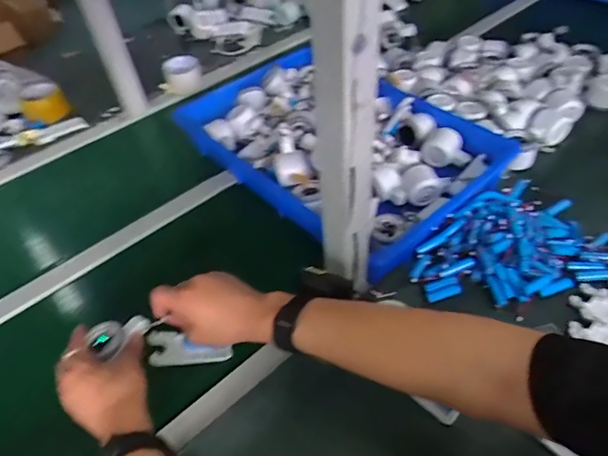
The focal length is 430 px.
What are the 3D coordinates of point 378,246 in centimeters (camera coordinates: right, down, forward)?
(10.5, 2.6, 61.7)

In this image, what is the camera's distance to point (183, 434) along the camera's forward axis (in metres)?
0.52

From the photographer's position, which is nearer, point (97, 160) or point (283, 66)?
point (283, 66)

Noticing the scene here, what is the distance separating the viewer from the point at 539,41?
96.5 centimetres

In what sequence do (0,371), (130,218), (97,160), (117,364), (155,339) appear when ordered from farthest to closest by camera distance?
(130,218), (97,160), (0,371), (155,339), (117,364)

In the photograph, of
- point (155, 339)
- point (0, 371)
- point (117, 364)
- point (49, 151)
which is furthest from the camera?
point (49, 151)

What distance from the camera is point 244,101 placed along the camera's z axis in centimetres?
91.3

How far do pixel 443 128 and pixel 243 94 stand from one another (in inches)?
16.17

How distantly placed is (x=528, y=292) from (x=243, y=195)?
1.679 feet

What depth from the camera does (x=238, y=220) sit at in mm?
879

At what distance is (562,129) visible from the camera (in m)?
0.83

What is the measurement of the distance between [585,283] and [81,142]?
1055 mm

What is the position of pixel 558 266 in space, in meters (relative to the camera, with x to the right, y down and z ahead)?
(0.373, 0.056, 0.636)

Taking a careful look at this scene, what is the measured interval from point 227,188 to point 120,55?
41.1 centimetres

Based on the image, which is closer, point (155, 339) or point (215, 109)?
point (155, 339)

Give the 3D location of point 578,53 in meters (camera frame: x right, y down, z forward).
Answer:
(0.609, -0.387, 0.963)

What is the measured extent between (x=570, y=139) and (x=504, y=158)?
0.20 meters

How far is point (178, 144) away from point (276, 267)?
1.454 ft

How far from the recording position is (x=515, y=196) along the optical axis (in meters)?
0.73

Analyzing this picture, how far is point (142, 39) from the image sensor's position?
1.35 meters

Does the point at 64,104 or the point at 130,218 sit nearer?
the point at 64,104

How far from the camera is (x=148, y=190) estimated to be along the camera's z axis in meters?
1.19

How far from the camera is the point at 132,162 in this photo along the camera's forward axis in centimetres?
112.7
